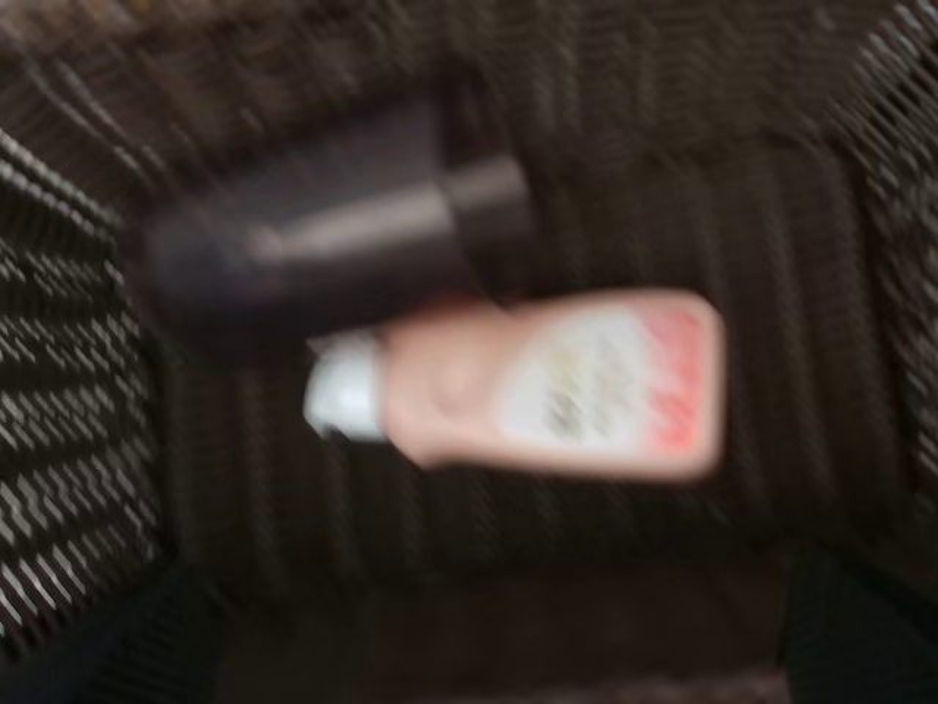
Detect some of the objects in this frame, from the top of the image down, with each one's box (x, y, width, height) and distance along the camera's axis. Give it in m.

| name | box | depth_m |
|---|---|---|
| dark wicker basket | [0, 0, 938, 704] | 0.276 |
| black plastic bottle | [123, 78, 412, 286] | 0.229 |
| pink lotion bottle | [305, 290, 420, 191] | 0.237 |

